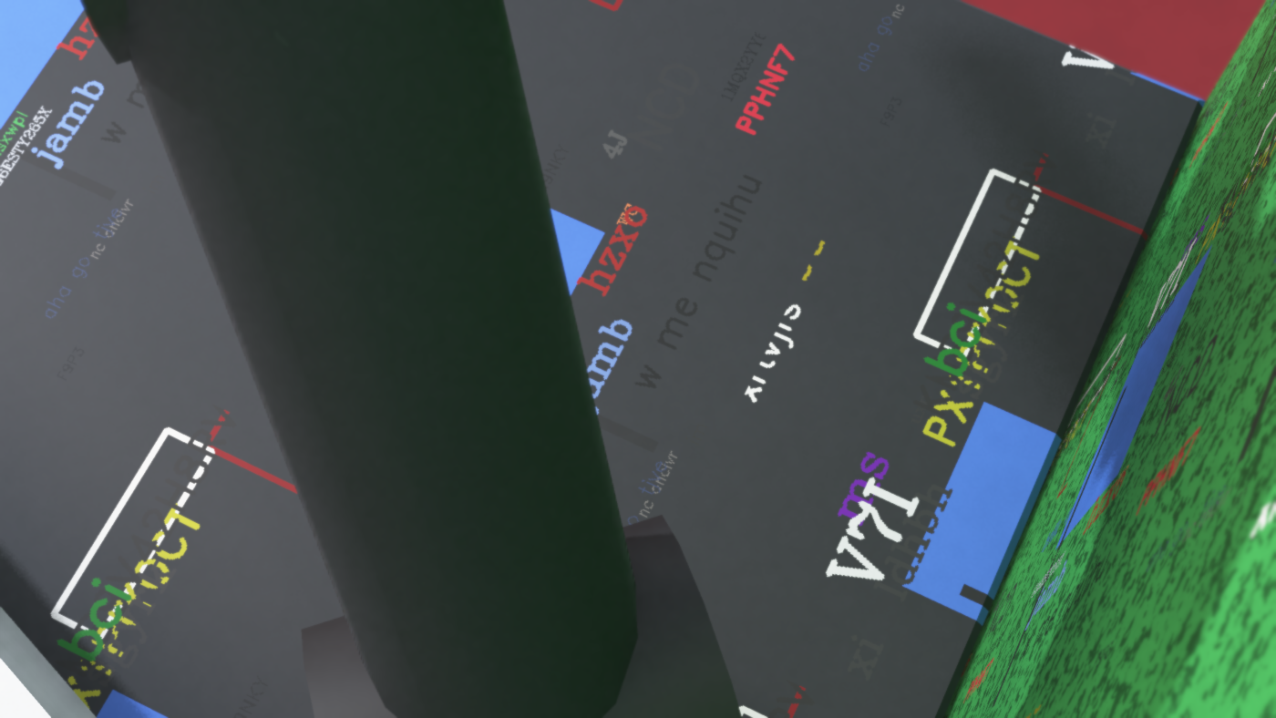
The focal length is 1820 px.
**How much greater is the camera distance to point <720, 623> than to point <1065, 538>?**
82 millimeters

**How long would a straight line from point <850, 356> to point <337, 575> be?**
232 millimeters

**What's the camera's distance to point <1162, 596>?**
219 millimeters

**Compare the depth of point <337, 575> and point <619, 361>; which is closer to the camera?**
point <337, 575>

